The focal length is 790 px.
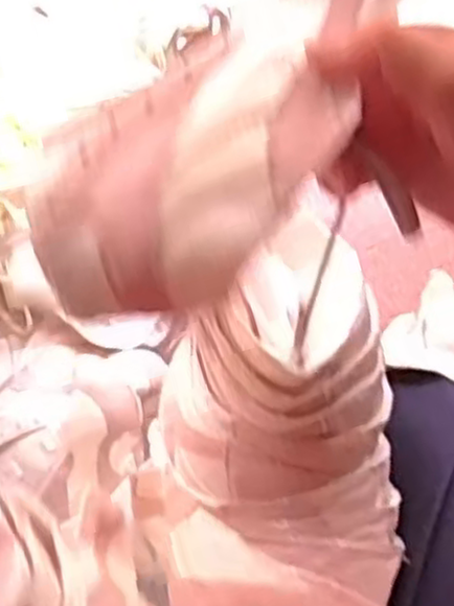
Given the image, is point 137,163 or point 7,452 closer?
point 137,163

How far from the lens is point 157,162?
0.867ft

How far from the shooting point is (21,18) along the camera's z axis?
3.259 feet

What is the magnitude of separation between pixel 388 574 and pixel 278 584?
0.093m

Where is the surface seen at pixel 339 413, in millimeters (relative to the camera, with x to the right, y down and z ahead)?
(71, 69, 508)

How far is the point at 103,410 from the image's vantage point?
0.744 metres

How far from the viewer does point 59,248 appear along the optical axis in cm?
27.4

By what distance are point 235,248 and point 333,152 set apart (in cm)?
4.4

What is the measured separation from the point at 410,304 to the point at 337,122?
0.822 m

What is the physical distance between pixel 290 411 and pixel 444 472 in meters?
0.156

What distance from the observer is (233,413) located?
1.663ft

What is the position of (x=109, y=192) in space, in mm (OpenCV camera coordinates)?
(-41, -38, 268)

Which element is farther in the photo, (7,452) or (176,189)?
(7,452)

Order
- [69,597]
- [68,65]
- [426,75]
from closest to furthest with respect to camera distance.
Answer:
1. [426,75]
2. [69,597]
3. [68,65]

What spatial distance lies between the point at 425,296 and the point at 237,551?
0.590 meters

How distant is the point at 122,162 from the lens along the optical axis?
0.270 metres

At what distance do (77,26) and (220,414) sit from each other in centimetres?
65.4

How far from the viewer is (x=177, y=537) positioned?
0.528 m

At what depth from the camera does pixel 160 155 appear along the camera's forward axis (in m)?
0.265

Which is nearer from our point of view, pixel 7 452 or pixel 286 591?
pixel 286 591

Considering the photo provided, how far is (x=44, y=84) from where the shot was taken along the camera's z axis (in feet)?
3.106

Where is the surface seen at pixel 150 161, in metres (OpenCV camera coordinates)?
(-0.026, -0.049, 0.266)

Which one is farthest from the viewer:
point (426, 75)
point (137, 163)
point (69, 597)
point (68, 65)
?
point (68, 65)
